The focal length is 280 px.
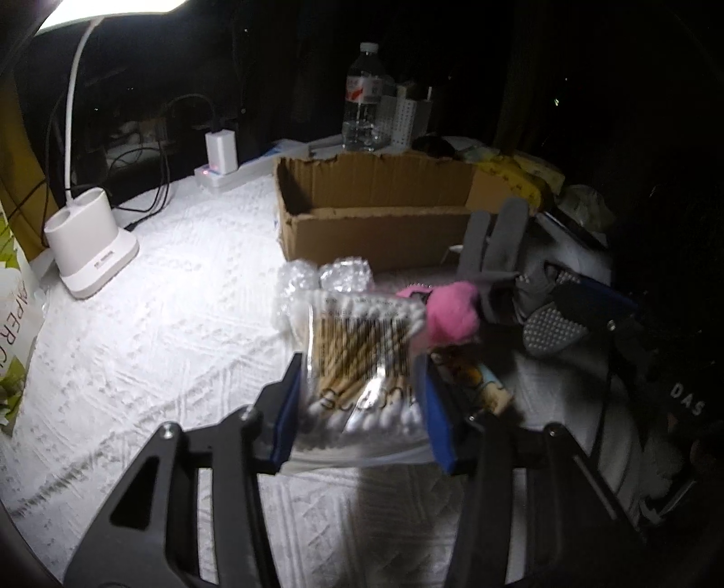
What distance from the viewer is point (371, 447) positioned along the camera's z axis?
3.64 inches

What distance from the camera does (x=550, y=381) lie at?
0.186 meters

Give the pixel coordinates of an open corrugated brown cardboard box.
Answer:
[375, 212]

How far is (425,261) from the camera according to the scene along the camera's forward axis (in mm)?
254

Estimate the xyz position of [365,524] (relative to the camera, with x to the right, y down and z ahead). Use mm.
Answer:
(3, 127, 110)

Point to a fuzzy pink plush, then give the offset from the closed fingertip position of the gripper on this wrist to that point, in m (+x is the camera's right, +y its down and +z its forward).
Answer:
[452, 311], offset (0.053, -0.023, 0.021)

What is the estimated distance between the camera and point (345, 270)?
0.193 metres

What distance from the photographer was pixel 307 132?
0.532 metres

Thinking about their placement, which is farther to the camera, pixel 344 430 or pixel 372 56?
pixel 372 56

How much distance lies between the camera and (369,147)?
491 mm

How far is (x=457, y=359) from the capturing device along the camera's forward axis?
16.6 cm

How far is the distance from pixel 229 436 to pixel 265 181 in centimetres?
37.1

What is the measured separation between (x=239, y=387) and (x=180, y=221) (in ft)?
0.767

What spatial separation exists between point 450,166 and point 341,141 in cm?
29.3

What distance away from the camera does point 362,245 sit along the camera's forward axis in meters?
0.215

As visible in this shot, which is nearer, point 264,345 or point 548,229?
point 264,345

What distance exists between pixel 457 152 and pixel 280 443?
2.014 ft

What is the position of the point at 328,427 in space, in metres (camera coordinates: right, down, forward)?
(-0.011, 0.048, 0.089)

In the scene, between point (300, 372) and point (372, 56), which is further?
point (372, 56)
